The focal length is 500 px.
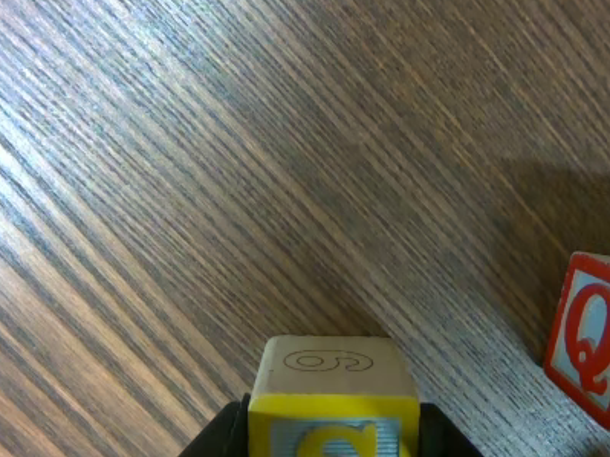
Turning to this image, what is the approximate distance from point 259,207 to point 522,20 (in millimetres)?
68

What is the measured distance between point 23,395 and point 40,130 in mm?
60

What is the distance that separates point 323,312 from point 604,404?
0.191 ft

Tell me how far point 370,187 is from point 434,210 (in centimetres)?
1.5

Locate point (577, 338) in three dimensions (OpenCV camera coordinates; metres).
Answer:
(0.057, 0.023, 0.099)

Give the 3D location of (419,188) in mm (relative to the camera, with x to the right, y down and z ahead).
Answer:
(25, -9, 107)

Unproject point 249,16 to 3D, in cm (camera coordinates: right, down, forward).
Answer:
(-1.1, -4.4, 10.4)

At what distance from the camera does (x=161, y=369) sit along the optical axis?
0.376 feet

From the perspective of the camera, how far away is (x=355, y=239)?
0.109 meters

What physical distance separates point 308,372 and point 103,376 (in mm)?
53

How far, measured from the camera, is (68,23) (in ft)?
0.346

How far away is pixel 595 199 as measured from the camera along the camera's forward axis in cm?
10.6

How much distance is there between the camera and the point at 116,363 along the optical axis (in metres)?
0.115

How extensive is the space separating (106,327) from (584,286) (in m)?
0.105

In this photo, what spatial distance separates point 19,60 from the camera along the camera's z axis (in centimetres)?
10.7

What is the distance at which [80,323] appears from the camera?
0.373ft

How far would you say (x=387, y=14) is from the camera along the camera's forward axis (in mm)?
103

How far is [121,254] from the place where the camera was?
0.365 feet
